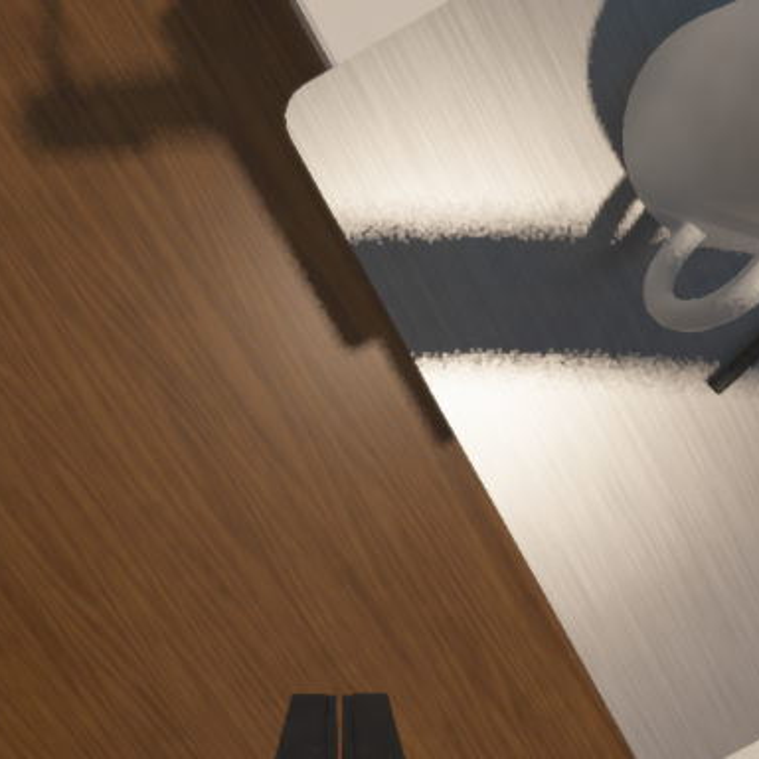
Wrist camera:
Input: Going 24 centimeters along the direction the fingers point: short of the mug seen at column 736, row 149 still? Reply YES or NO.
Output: NO
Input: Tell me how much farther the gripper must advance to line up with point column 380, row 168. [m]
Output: 0.219 meters
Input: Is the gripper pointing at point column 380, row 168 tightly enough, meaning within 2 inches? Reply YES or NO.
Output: NO
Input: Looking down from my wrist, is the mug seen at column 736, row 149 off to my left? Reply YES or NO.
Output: NO
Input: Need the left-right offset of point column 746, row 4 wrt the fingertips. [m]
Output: right: 0.126 meters
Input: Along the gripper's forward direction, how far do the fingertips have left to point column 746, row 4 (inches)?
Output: 6.9 inches
